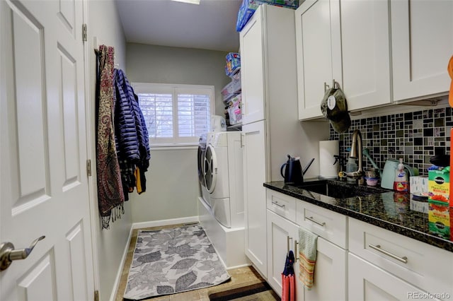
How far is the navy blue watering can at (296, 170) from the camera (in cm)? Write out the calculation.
Edge pixels: (281, 166), (310, 166)
True span ~ 22.1 cm
Apparent span = 310 - 281 = 29 px
Focal length ~ 230 px
Depth = focal length * true span / apparent span = 230 * 22.1 / 29 = 175.3 cm
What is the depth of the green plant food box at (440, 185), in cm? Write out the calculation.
Edge pixels: (446, 166), (446, 205)
True span ~ 17.2 cm
Apparent span = 205 - 166 = 39 px
Depth = focal length * true span / apparent span = 230 * 17.2 / 39 = 101.4 cm
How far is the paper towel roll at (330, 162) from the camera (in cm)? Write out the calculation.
Edge pixels: (329, 140), (329, 178)
True span ~ 30.5 cm
Apparent span = 178 - 140 = 38 px
Depth = focal length * true span / apparent span = 230 * 30.5 / 38 = 184.6 cm
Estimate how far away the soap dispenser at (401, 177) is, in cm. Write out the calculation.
Edge pixels: (401, 158), (401, 192)
True span ~ 18.9 cm
Apparent span = 192 - 158 = 34 px
Depth = focal length * true span / apparent span = 230 * 18.9 / 34 = 127.9 cm
